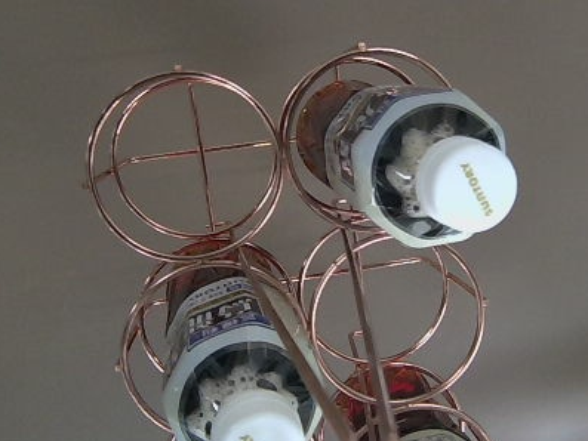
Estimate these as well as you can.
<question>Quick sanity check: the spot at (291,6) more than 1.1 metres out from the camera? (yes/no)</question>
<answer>No</answer>
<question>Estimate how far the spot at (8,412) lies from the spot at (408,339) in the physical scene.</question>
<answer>About 0.293 metres</answer>
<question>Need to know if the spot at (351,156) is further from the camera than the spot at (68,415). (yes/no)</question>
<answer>No</answer>
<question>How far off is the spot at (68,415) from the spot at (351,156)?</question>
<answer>About 0.333 metres</answer>
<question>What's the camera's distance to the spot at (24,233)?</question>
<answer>About 0.496 metres</answer>
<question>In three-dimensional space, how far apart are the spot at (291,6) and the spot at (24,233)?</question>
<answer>About 0.243 metres</answer>
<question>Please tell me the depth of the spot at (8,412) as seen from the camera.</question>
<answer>About 0.517 metres</answer>
